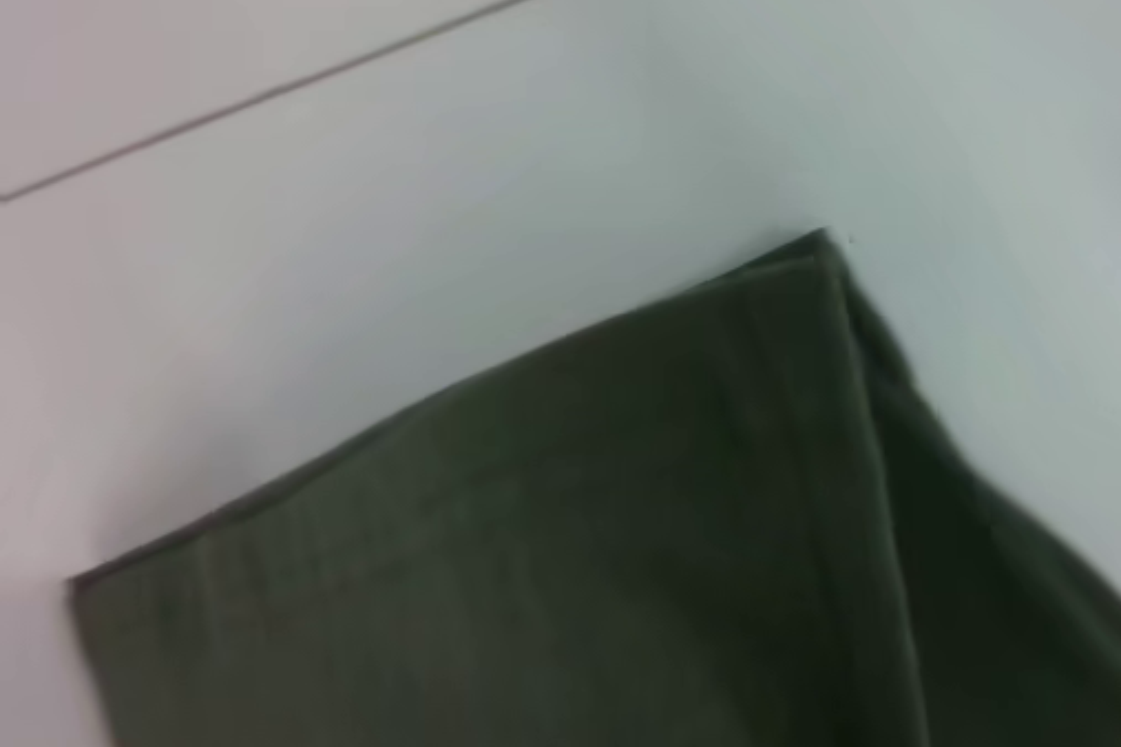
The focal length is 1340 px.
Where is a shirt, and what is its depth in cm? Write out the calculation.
Position in the image: (622, 593)
Endpoints: (124, 555), (1077, 555)
Span in pixels = 1077 - 124 = 953 px
Real span: about 29.0 cm
Distance = focal length * real span / span in pixels = 1340 * 29.0 / 953 = 40.8 cm
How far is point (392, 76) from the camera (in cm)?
43.2
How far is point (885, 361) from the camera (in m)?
0.449
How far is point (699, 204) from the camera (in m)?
0.450
